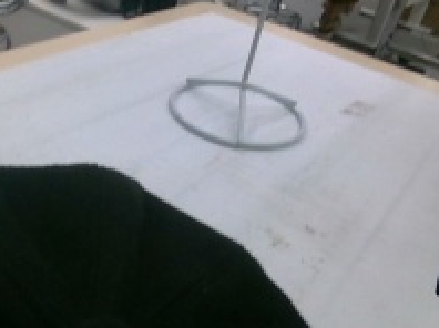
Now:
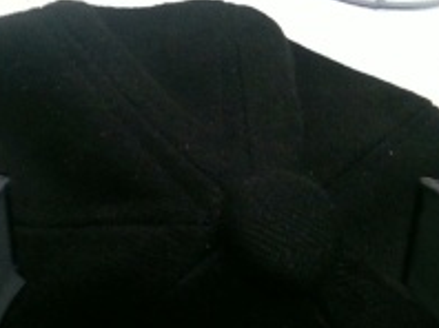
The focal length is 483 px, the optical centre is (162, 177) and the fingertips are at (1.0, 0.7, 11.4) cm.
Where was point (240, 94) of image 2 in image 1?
[96, 252]
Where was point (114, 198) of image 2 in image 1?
out of view
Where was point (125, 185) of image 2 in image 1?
[7, 322]
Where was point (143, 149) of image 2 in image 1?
[19, 298]
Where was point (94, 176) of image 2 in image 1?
out of view
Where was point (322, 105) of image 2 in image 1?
[165, 249]
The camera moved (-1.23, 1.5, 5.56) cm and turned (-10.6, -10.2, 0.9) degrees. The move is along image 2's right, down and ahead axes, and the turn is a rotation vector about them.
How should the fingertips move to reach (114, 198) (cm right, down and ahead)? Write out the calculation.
In image 1: out of view, so can't triangulate
Estimated depth ≈ 13.5 cm
Right of the camera = (x - centre x) × depth / focal length = (114 - 162) × 13.5 / 483 = -1.3 cm
Down from the camera = (y - centre y) × depth / focal length = (198 - 177) × 13.5 / 483 = 0.6 cm
From the fingertips = (right, down, depth) - fingertips = (-1.3, 0.6, 13.5) - (1.0, 0.7, 11.4) = (-2.3, -0.1, 2.1) cm
Between the fingers? no
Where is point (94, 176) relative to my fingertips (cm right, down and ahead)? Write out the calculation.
In image 1: out of view, so can't triangulate
Estimated depth ≈ 14.0 cm
Right of the camera = (x - centre x) × depth / focal length = (94 - 162) × 14.0 / 483 = -2.0 cm
Down from the camera = (y - centre y) × depth / focal length = (176 - 177) × 14.0 / 483 = 0.0 cm
From the fingertips = (right, down, depth) - fingertips = (-2.0, 0.0, 14.0) - (1.0, 0.7, 11.4) = (-3.0, -0.7, 2.6) cm
Between the fingers? no
